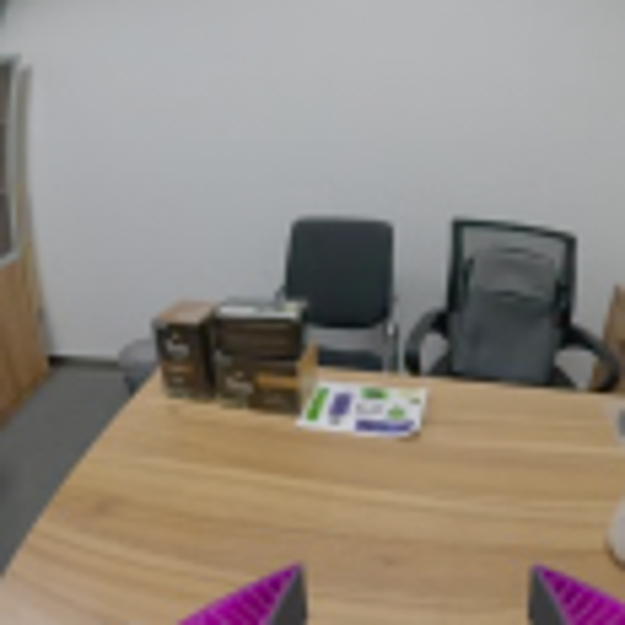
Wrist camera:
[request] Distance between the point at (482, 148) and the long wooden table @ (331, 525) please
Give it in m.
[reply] 1.52
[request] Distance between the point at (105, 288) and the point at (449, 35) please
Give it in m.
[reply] 1.89
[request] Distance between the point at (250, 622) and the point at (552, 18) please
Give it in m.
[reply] 1.95
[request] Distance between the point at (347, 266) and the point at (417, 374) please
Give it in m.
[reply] 0.54
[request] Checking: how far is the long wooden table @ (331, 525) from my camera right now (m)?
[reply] 0.53
